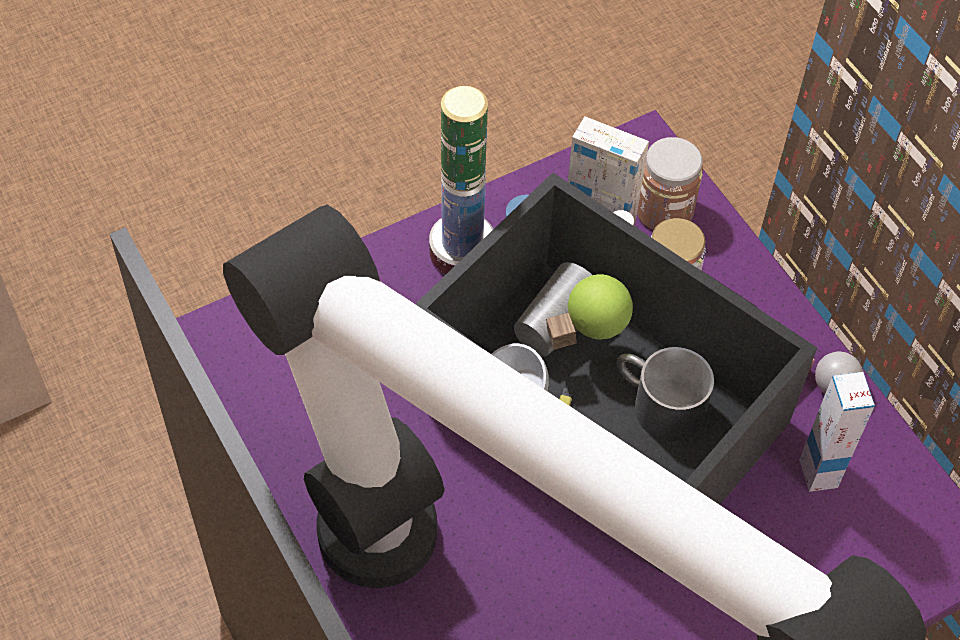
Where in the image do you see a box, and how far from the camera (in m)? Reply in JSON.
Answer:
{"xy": [608, 165], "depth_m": 1.968}

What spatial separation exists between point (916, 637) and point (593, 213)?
2.170ft

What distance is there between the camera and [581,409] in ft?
6.411

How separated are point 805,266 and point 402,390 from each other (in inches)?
49.17

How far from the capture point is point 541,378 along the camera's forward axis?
1.940 m

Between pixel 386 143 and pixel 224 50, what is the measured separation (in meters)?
0.435

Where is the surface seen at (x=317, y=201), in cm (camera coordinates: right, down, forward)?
(-32.8, -23.9, 325.8)

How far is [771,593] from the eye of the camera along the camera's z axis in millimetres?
1465

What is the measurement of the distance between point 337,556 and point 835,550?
0.572 m

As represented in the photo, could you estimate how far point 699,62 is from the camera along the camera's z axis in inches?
137.11

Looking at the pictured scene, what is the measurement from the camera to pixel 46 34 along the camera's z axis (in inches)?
137.35

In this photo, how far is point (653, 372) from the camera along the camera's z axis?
6.385 ft

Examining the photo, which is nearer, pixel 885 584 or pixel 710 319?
pixel 885 584

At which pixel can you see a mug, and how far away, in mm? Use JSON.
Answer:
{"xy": [670, 391], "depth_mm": 1966}

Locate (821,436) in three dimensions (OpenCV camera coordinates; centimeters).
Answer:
(38.7, 13.2, 182.9)

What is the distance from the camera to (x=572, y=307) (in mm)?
1911

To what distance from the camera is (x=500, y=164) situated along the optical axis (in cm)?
331.9

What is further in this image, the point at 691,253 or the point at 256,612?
the point at 256,612
